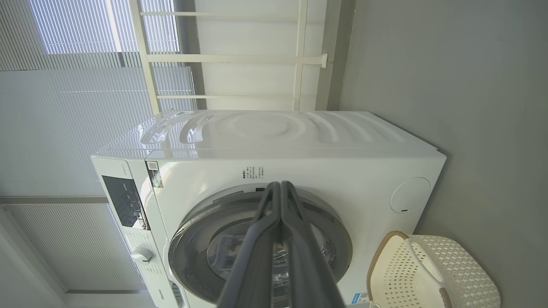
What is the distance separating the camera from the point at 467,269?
1.105 feet

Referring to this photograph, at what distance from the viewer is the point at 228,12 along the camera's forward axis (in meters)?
0.917

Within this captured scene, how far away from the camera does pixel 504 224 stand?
1.037 ft

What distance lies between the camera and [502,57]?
316 millimetres

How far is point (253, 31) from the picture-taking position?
947 millimetres

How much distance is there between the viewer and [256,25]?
93.8cm

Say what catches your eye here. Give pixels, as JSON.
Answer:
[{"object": "door", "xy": [334, 231]}]

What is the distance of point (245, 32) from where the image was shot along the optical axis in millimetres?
944
